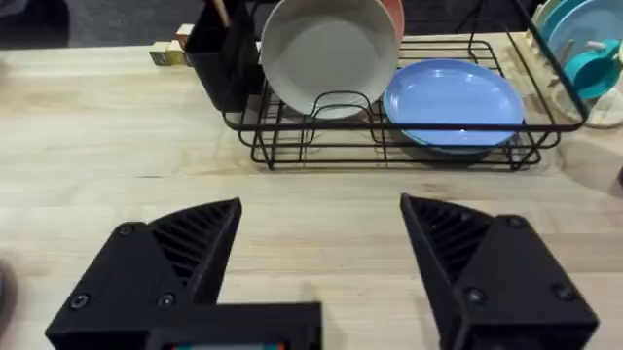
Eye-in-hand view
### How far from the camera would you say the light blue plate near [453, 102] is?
roughly 497mm

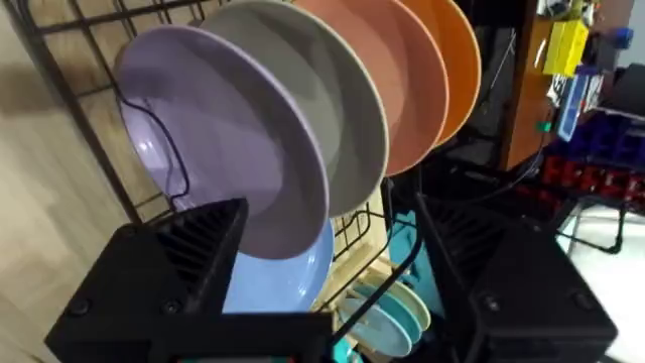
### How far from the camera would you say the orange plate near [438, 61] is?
roughly 273mm

